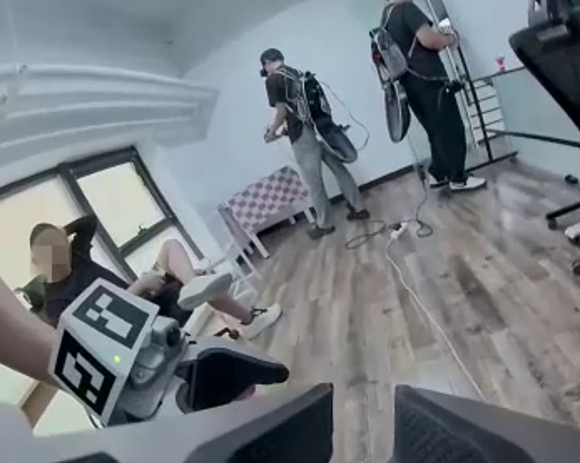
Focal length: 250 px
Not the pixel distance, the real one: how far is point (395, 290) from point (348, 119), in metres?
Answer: 2.770
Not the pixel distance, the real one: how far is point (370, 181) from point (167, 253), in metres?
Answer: 2.871
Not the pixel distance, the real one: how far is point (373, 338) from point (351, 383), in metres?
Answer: 0.238
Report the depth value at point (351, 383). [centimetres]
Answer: 84.8
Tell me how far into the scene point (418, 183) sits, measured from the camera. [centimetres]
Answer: 274.2
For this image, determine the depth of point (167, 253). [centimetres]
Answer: 151.8
